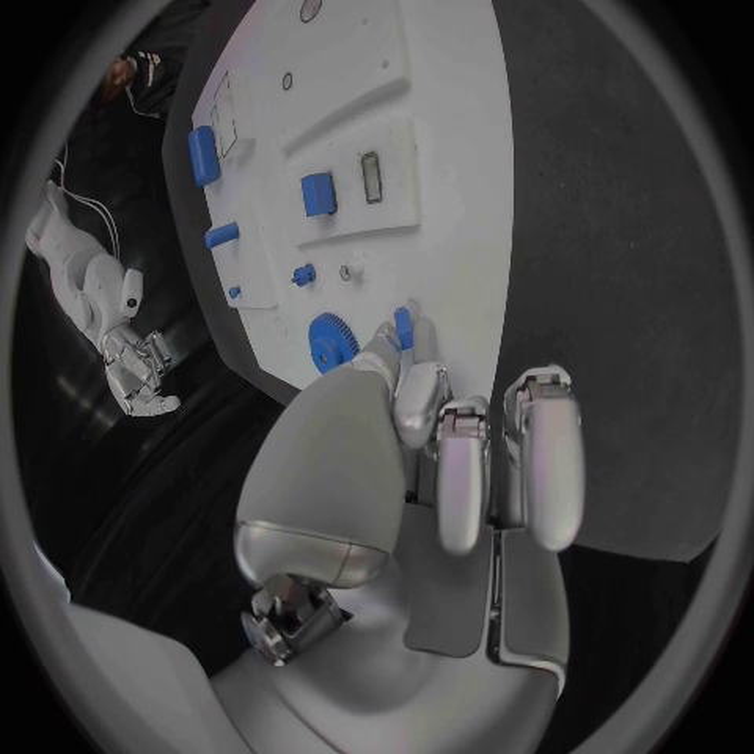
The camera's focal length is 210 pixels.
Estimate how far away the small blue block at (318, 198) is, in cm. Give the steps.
Actual span ≈ 2.1 cm
Opposite edges: (316, 175), (321, 214)
Span in the image = √((321 − 316)² + (214 − 175)²) = 39 px
Depth = focal length × actual span ÷ span in the image = 210 × 2.1 ÷ 39 = 11.3 cm
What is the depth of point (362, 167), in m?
0.10
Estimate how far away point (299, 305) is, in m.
0.21
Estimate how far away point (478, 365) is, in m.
0.14
